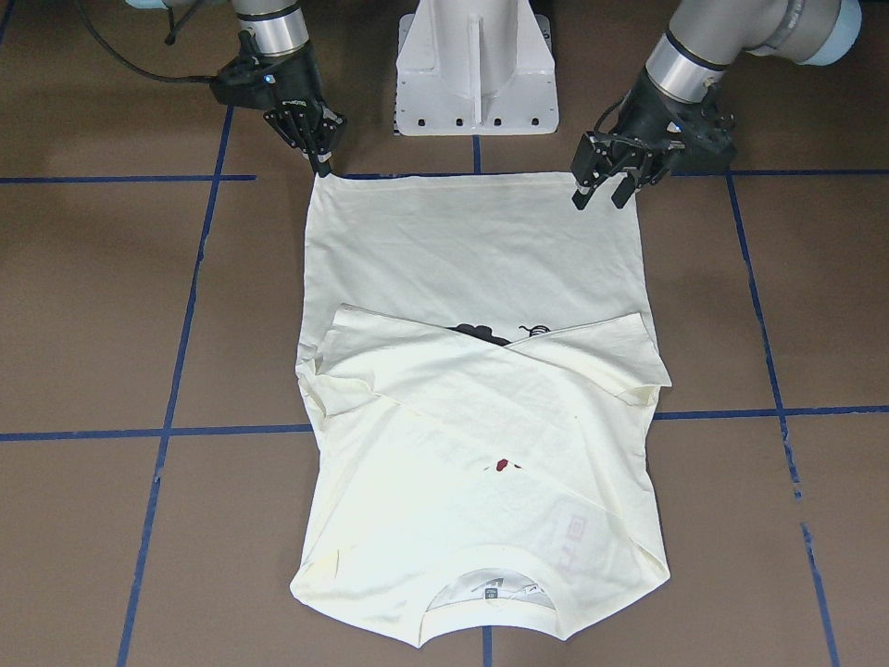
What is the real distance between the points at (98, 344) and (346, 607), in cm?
49.0
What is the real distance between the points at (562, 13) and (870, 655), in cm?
109.4
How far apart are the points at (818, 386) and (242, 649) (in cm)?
79.0
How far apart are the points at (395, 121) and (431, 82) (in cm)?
9.9
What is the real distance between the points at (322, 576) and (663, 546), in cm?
40.4
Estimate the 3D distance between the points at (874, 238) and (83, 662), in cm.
117.7
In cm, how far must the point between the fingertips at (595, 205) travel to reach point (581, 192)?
4.9
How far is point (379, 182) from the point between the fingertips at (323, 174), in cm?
8.5
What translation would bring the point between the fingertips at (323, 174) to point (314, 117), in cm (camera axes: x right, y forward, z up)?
1.4, -8.4, 5.5
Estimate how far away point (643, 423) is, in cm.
83.1
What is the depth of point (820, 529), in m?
0.795
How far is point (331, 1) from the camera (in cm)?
114.4
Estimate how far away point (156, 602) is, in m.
0.727
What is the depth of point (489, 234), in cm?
95.2
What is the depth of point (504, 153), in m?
1.021
